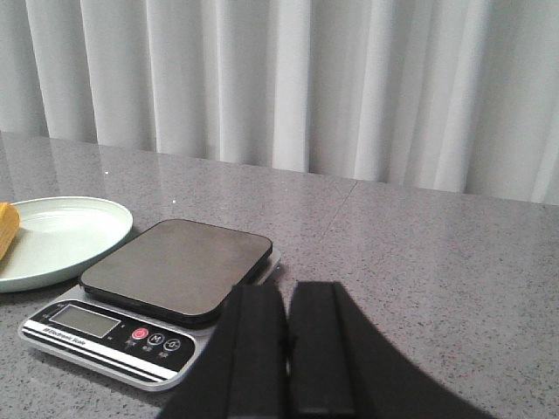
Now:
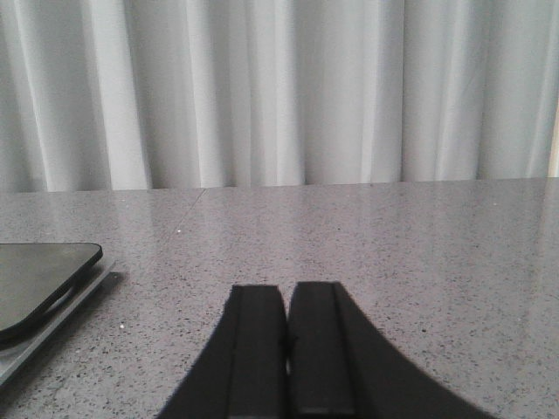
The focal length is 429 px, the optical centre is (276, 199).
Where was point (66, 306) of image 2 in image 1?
hidden
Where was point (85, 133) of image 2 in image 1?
[257, 112]
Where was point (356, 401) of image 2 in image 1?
on the gripper
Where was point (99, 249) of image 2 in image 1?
[269, 245]
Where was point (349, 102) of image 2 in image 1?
[537, 112]
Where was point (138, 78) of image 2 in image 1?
[313, 65]
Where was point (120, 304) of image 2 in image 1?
hidden
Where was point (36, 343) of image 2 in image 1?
hidden
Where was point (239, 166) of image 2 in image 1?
[396, 162]
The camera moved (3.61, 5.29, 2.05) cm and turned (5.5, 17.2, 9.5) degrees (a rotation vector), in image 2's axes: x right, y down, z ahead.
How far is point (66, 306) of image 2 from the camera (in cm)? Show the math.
Match in image 1: hidden, so can't triangulate
Depth by eye ≈ 31.9 cm
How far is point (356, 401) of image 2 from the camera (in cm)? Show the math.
Match in image 1: it moves with the camera, so can't triangulate
Depth by eye ≈ 7.0 cm
